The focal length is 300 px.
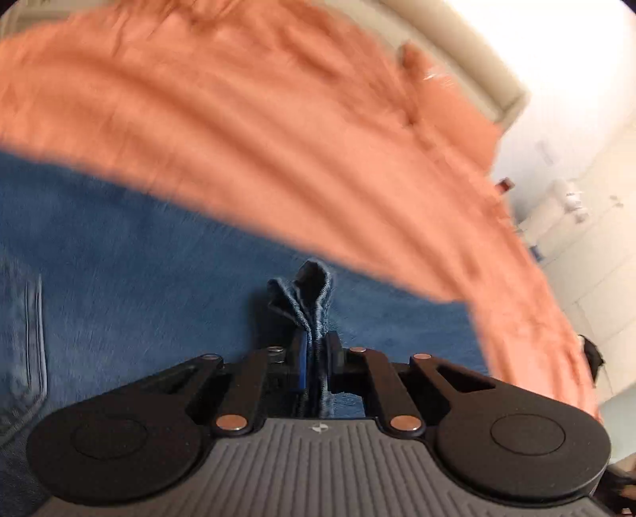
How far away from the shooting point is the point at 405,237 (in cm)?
37.9

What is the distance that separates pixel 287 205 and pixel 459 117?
1.096m

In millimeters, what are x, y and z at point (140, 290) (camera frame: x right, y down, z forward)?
(-106, 15, 153)

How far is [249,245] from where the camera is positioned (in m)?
0.220

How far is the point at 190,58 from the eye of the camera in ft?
1.167

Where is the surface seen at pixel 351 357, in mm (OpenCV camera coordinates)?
(12, 35, 107)

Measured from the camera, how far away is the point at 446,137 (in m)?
1.009

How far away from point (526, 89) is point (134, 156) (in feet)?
6.019

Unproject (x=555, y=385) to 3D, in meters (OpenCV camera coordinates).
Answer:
(0.497, 0.253, 0.434)

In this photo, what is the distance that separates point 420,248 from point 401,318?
0.463ft

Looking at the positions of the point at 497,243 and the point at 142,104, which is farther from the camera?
the point at 497,243

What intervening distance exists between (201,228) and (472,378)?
0.190 meters

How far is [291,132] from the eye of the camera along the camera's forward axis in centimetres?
37.5

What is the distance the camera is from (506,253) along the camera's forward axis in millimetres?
663

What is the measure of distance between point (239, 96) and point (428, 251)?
1.122 ft

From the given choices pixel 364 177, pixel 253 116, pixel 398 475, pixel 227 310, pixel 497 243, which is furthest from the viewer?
pixel 497 243

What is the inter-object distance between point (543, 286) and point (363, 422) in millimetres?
957

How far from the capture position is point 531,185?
68.41 inches

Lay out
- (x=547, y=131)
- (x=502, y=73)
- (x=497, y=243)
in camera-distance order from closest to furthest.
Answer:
(x=497, y=243), (x=502, y=73), (x=547, y=131)

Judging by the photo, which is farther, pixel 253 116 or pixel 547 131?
pixel 547 131

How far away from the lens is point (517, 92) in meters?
1.119

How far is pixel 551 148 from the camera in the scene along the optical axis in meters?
1.492

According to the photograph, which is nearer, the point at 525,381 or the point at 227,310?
the point at 227,310
